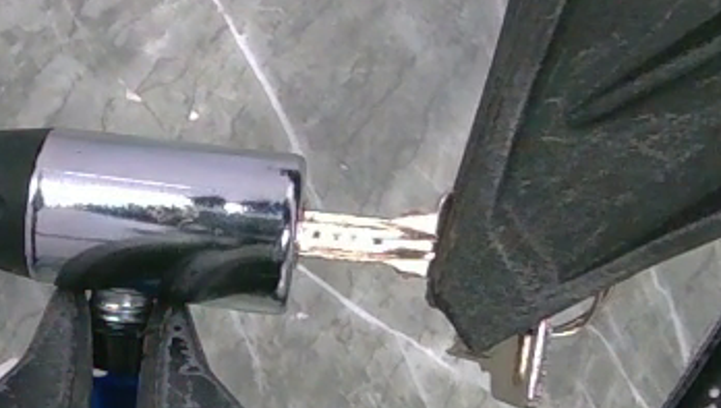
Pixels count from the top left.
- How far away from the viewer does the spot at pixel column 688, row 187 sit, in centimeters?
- about 14.0 centimeters
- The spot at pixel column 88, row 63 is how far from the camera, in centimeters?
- about 23.8 centimeters
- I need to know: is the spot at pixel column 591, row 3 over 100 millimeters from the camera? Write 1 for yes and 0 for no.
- 1
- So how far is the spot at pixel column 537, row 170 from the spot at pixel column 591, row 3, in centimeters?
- about 2.5 centimeters
